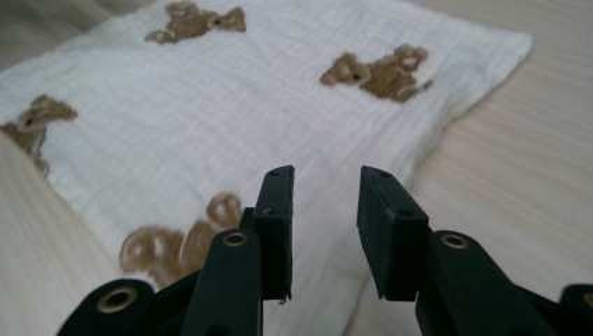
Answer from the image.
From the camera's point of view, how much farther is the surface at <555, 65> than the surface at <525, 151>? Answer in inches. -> 1.5 inches
